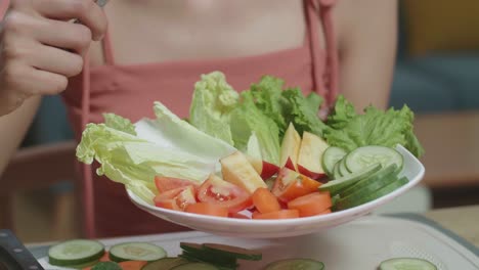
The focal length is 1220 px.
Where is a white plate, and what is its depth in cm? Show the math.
Position in the image: (282, 225)
Opposite edges: (133, 203), (422, 178)
Span in pixels = √((422 - 133)² + (203 - 178)²) = 290 px
Real span ≈ 23.2 cm
Distance from the camera = focal length × real span / span in pixels = 1220 × 23.2 / 290 = 97.6 cm
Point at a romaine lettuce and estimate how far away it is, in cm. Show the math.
Position in the image: (213, 105)
Opposite edges: (211, 73), (215, 137)
Span in pixels = √((215 - 211)² + (137 - 73)²) = 64 px
Real span ≈ 6.1 cm
Distance from the camera = focal length × real span / span in pixels = 1220 × 6.1 / 64 = 116.3 cm
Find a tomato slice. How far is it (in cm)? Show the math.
Position in the image: (224, 194)
Opposite edges: (200, 186), (252, 203)
Span in pixels = √((252 - 200)² + (203 - 186)²) = 55 px
Real span ≈ 4.6 cm
Distance from the camera = focal length × real span / span in pixels = 1220 × 4.6 / 55 = 102.0 cm
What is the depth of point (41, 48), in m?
1.039
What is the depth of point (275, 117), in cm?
115.1
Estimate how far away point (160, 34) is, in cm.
133.3
